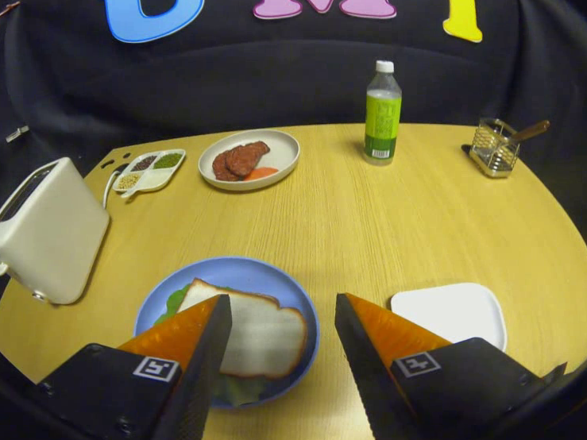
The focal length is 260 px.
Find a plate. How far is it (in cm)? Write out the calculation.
Location: (279, 159)
Edges: (200, 172), (300, 147)
Size in pixels = sqrt((300 - 200)^2 + (172 - 147)^2) = 103 px
Real size ≈ 20.7 cm
Depth = focal length * real size / size in pixels = 260 * 20.7 / 103 = 52.3 cm
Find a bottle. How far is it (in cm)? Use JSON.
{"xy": [384, 91], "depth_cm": 37.1}
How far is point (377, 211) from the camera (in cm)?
37.9
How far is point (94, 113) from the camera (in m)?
0.638
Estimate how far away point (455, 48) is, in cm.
47.5
